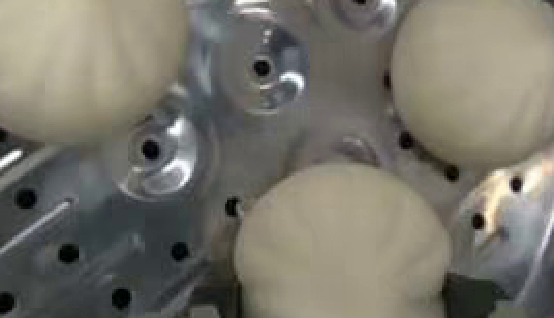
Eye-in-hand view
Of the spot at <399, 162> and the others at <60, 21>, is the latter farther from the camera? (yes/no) No.
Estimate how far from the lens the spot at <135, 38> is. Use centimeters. Approximately 20.3 cm.
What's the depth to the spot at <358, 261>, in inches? Approximately 8.4 in.
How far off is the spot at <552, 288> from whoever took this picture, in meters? Approximately 0.260 m.
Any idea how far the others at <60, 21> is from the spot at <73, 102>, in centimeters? Approximately 2.3 cm.
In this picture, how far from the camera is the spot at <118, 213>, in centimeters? Approximately 23.8 cm.
